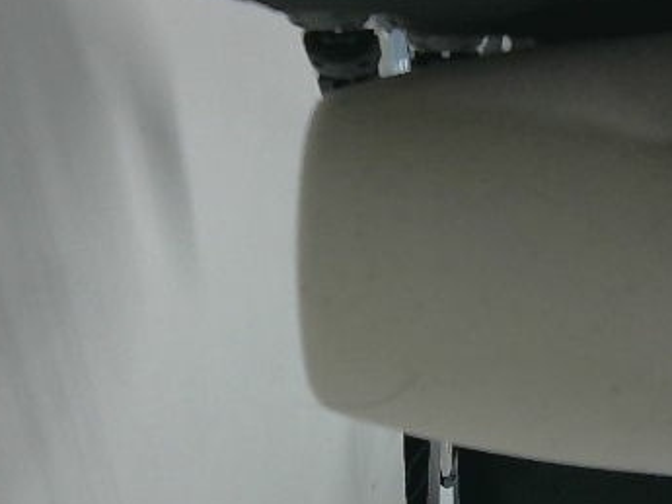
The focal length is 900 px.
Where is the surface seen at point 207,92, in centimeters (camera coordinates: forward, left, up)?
(31.0, 4.3, 5.4)

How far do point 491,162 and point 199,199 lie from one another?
0.690 ft

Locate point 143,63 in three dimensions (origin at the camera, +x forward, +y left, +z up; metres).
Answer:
(0.270, 0.055, 0.055)

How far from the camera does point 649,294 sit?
0.10m

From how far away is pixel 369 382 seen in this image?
0.12 metres

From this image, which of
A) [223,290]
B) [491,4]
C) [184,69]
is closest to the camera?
[491,4]

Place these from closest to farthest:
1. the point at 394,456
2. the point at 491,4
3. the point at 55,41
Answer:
the point at 491,4, the point at 55,41, the point at 394,456

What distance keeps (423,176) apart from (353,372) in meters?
0.03

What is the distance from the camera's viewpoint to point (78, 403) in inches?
9.79

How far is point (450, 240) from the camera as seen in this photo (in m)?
0.11

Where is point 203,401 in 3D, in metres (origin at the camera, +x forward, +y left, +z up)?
(0.321, 0.045, -0.052)

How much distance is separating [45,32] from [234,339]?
14.8 cm

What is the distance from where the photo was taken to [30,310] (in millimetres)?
227

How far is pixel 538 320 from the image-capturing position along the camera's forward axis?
105 mm

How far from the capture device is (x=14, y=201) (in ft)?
0.72

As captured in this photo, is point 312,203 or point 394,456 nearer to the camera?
point 312,203

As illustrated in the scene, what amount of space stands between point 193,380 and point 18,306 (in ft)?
0.32

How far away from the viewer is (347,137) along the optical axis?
0.12m

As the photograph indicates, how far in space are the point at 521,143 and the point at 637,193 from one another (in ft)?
0.05

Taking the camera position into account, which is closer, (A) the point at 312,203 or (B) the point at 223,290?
(A) the point at 312,203

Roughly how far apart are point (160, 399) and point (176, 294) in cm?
3.4

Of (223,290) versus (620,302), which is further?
(223,290)

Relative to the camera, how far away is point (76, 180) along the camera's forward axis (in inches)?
9.53
